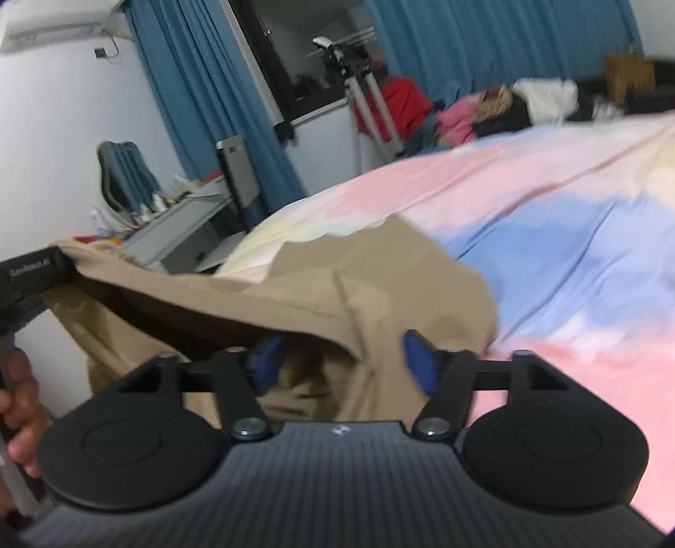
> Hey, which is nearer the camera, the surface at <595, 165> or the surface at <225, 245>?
The surface at <595, 165> is in front.
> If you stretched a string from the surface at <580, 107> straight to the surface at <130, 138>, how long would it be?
Looks like 2.29 metres.
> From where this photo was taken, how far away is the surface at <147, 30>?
Estimated at 1.38 metres.
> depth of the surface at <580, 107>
0.82 metres, roughly.
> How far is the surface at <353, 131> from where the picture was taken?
Roughly 1.67 metres from the viewpoint.
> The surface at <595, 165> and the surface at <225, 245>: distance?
I get 1.78 metres.
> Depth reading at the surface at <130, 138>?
Estimated at 1.48 metres.
